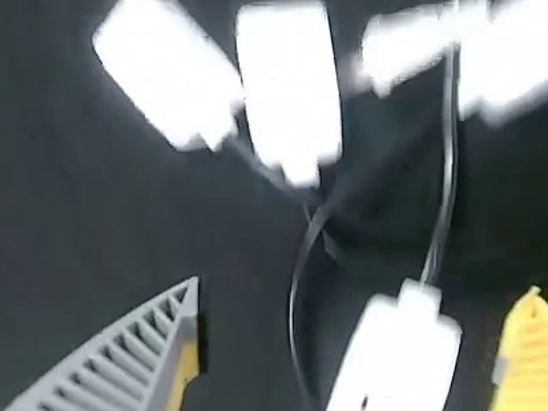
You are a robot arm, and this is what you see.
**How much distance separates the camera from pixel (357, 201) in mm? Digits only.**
205

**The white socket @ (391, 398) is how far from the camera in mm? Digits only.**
174

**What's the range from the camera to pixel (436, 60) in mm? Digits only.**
213

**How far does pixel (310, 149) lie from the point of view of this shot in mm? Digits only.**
194

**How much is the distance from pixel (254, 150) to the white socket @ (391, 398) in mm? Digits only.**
85

